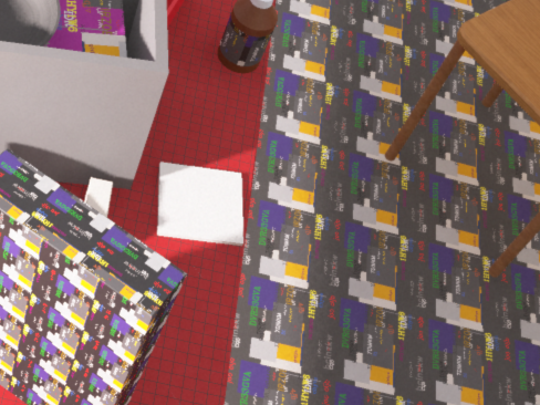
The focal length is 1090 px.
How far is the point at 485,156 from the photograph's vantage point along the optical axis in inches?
110.86

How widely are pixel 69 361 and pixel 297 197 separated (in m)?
1.583

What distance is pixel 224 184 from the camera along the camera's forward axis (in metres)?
1.354

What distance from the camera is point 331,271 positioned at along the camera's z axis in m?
2.473

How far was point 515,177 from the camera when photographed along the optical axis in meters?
2.804

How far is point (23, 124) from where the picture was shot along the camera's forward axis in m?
1.195

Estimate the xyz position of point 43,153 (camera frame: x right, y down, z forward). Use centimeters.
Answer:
(-26.1, -5.7, 124.2)

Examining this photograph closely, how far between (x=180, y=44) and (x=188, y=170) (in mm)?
215

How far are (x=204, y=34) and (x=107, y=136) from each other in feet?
1.068

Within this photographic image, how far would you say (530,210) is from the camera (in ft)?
9.039

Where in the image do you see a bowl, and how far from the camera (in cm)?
(2,2), 120.4 cm

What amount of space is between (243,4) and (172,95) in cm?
15.0

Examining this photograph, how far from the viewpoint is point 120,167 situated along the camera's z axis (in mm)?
1276

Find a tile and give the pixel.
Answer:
(200, 204)

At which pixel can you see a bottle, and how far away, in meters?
(248,31), 1.409 meters

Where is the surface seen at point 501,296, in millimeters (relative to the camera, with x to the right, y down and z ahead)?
(542, 219, 2576)

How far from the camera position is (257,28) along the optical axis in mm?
1405
